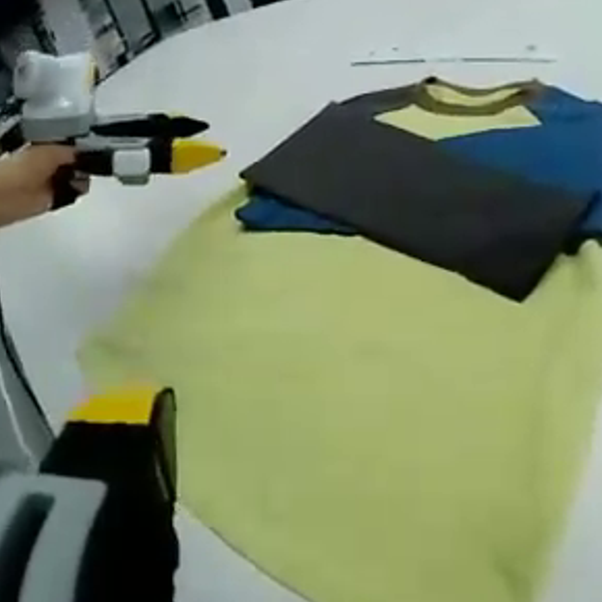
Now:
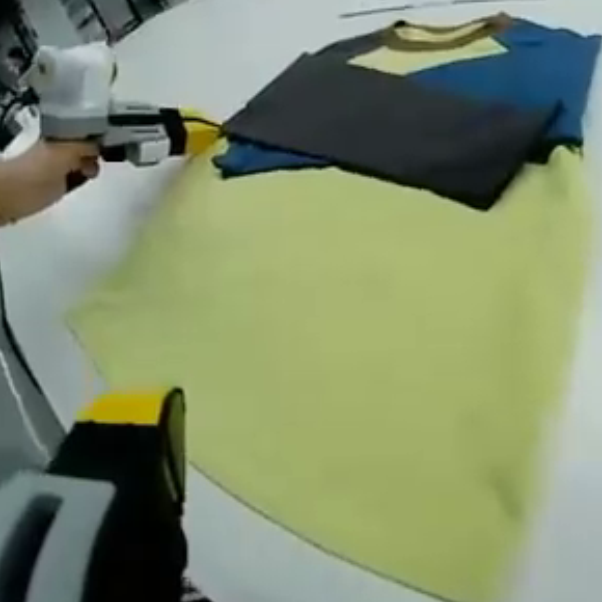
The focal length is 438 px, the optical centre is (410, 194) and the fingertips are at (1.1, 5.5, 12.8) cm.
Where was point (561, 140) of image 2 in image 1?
[595, 233]
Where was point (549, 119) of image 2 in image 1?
[585, 209]
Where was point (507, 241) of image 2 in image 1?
[534, 335]
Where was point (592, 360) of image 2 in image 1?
[600, 452]
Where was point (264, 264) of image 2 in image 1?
[280, 327]
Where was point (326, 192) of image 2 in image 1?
[351, 261]
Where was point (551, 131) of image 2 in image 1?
[586, 223]
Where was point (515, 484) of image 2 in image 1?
[524, 575]
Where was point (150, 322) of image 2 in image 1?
[159, 369]
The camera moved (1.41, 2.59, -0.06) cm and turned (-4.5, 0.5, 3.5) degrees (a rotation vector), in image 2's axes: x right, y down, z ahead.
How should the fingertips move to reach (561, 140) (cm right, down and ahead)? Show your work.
Match in image 1: (595, 233)
Lens distortion: too large to triangulate
Depth by eye ≈ 24.9 cm
Right of the camera ≈ 9.0 cm
Down from the camera ≈ -3.3 cm
Offset = (right, down, depth) - fingertips = (9.0, -3.3, 24.9) - (1.1, 5.5, 12.8) = (7.9, -8.8, 12.1) cm
Would closing now pinch that exact spot? no
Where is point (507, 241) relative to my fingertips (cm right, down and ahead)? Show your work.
Match in image 1: (534, 335)
Lens distortion: too large to triangulate
Depth by eye ≈ 22.1 cm
Right of the camera = (x - centre x) * depth / focal length = (507 - 410) * 22.1 / 438 = 4.9 cm
Down from the camera = (y - centre y) * depth / focal length = (241 - 194) * 22.1 / 438 = 2.4 cm
Offset = (right, down, depth) - fingertips = (4.9, 2.4, 22.1) - (1.1, 5.5, 12.8) = (3.8, -3.1, 9.3) cm
Would closing now pinch that exact spot? no
